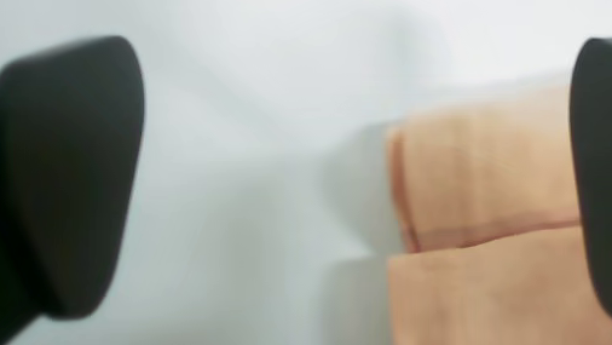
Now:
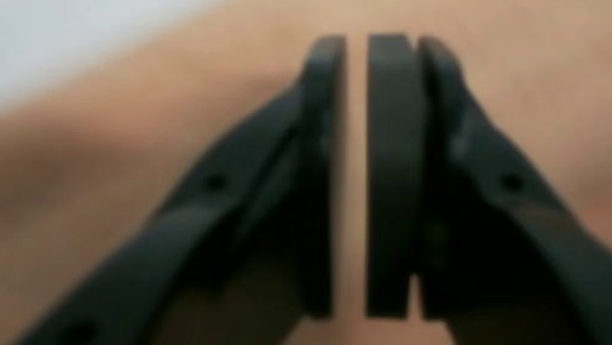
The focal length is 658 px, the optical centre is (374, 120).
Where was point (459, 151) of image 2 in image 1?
on the gripper
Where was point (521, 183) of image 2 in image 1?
on the gripper
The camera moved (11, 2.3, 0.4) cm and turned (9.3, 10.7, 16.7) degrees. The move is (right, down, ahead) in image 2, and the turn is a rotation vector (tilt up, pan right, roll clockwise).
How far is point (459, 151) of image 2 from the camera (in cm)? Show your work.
Match in image 1: it moves with the camera, so can't triangulate
Depth by eye ≈ 9.0 cm
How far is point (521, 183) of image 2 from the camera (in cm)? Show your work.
Match in image 1: it moves with the camera, so can't triangulate
Depth by eye ≈ 8.6 cm
